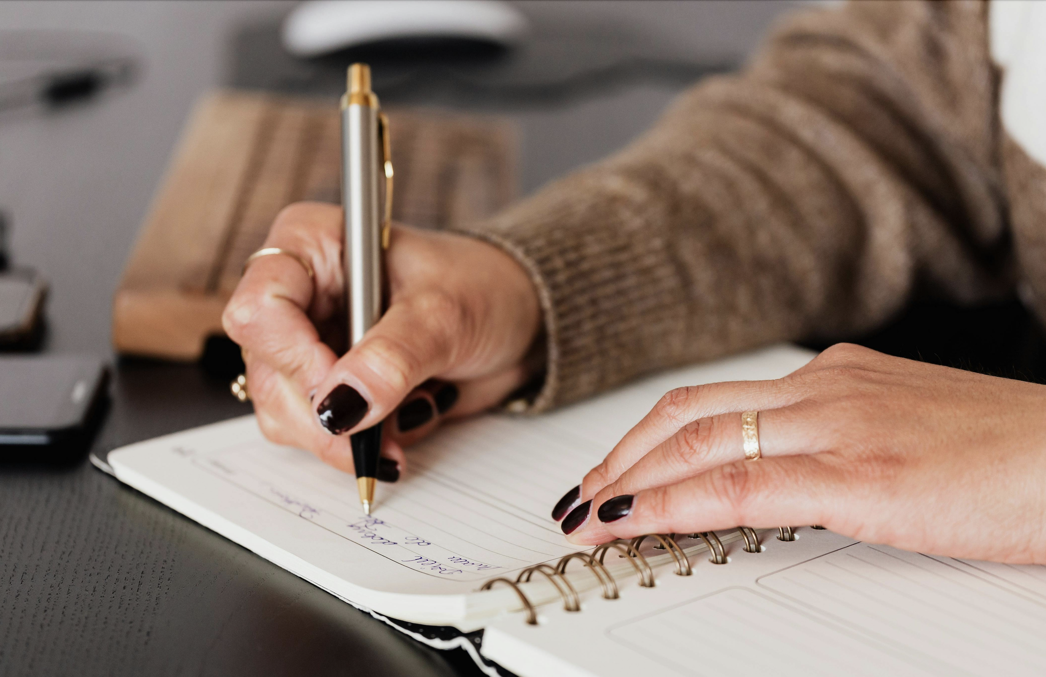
Width across the ballpoint pen seen at 363,237, please. Measure in inches. Digits only. Answer: 0.5
How long is the lined notebook page seen at 433,498? Measure in inches. Digits only. Answer: 7.6
Next: overall length of the ballpoint pen seen at 363,237. Measure in inches. Digits only. Answer: 5.1
How long is the gold pen clip at its longest point? Measure in inches. Digits only. Answer: 1.6
